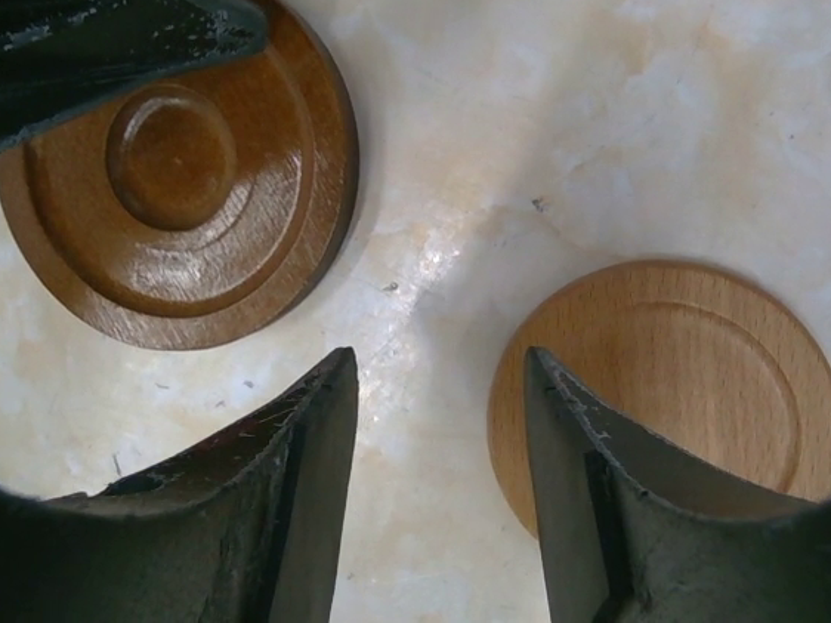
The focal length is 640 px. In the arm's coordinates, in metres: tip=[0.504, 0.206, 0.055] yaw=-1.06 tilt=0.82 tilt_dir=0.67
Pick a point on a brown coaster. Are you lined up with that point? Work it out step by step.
Brown coaster: at (181, 197)
Spot straight below the gripper: (461, 338)
Offset right in the picture ≈ -0.081 m
Offset up in the picture ≈ 0.039 m
Picture right, in the arm's axes = (cos(yaw), sin(yaw)) = (cos(-1.06), sin(-1.06)) = (0.489, -0.872)
Picture up, in the arm's axes = (-sin(yaw), cos(yaw)) = (0.872, 0.489)
Move = offset right * picture right + offset up * picture up = -0.081 * (0.489, -0.872) + 0.039 * (0.872, 0.489) = (-0.006, 0.090) m
Target = tip + move = (0.504, 0.206) + (-0.006, 0.090) = (0.498, 0.296) m
Distance to move = sqrt((-0.006)^2 + 0.090^2) = 0.090 m
Lined up (within 0.02 m)? 0.090 >= 0.02, so no
